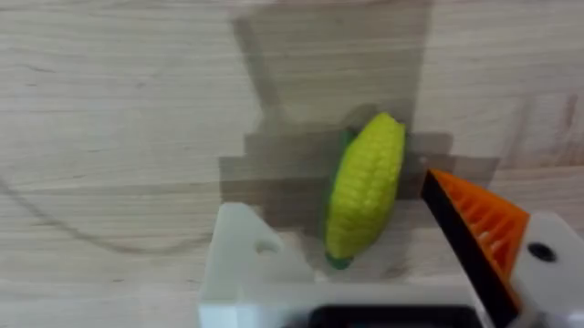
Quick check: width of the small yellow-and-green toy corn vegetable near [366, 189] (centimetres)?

~3.3 cm

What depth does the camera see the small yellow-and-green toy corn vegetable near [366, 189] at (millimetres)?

~164 mm

